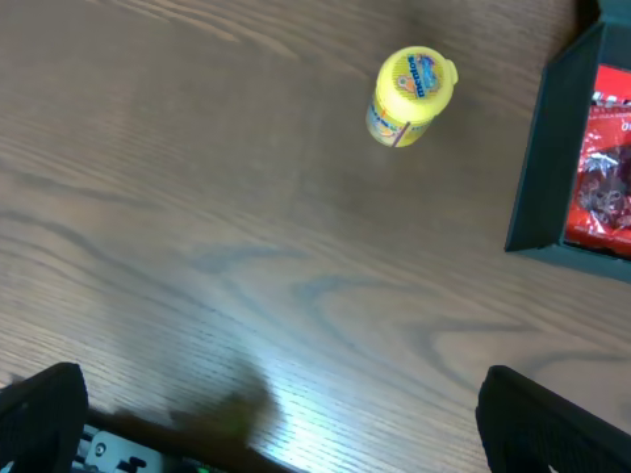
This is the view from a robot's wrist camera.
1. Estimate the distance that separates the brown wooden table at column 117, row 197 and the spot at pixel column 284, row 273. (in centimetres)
17.9 cm
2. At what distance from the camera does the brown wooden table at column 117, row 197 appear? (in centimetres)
40.0 cm
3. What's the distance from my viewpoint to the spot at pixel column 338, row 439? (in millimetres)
385 mm
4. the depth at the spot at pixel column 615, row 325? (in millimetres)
401 mm
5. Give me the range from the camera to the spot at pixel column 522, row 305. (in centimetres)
40.1 cm
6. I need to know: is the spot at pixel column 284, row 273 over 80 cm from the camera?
no
